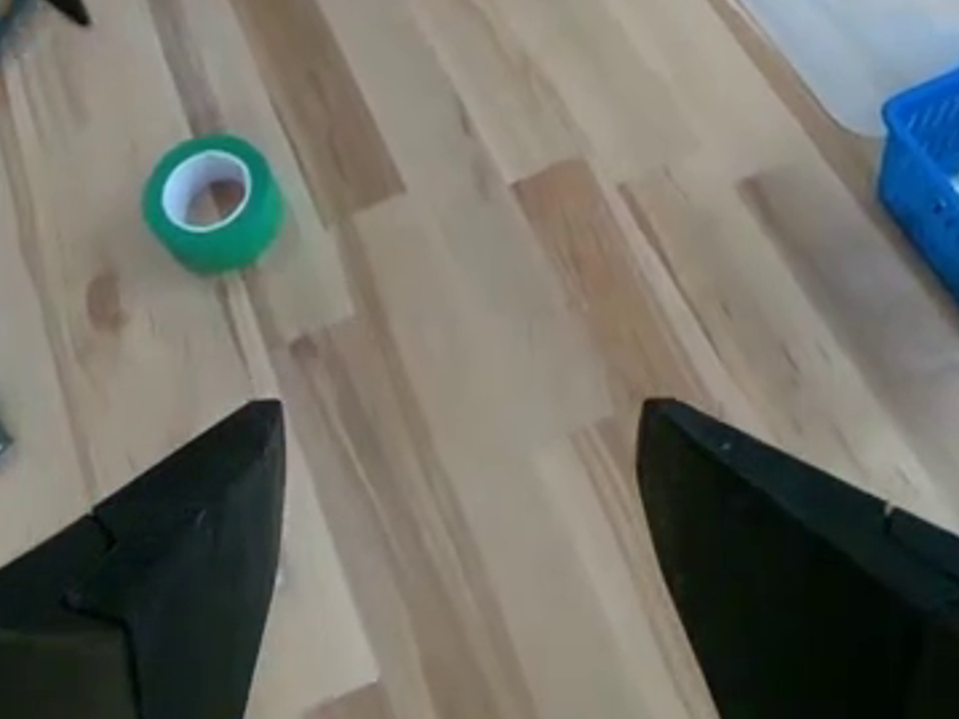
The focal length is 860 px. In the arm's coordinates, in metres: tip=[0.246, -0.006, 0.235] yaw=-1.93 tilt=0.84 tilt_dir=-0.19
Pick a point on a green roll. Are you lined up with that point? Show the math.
Green roll: pixel (220, 247)
Spot straight below the gripper: (544, 620)
Offset right in the picture ≈ -0.135 m
Offset up in the picture ≈ 0.161 m
Picture right, in the arm's axes = (cos(yaw), sin(yaw)) = (cos(-1.93), sin(-1.93)) = (-0.352, -0.936)
Picture up, in the arm's axes = (-sin(yaw), cos(yaw)) = (0.936, -0.352)
Move = offset right × picture right + offset up × picture up = -0.135 × (-0.352, -0.936) + 0.161 × (0.936, -0.352) = (0.198, 0.070) m
Goal = tip + move = (0.246, -0.006) + (0.198, 0.070) = (0.444, 0.064) m
Length of the move = √(0.198² + 0.070²) = 0.210 m
Lined up (within 0.02 m)? 0.210 ≥ 0.02, so no
